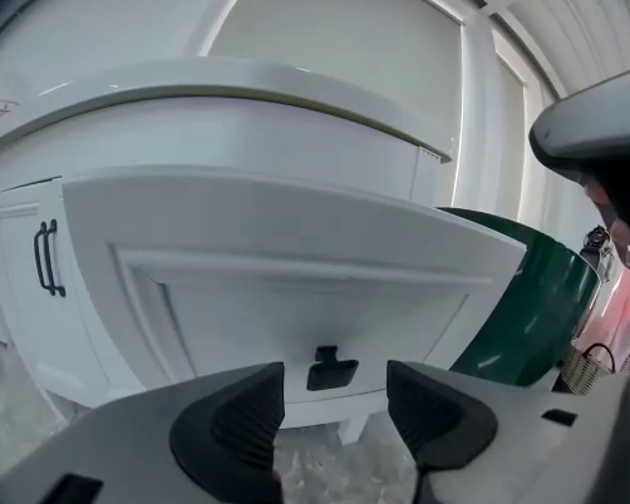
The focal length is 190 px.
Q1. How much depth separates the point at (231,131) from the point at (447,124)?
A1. 70 cm.

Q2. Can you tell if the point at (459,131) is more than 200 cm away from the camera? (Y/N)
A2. N.

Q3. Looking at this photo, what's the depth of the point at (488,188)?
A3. 87 cm.

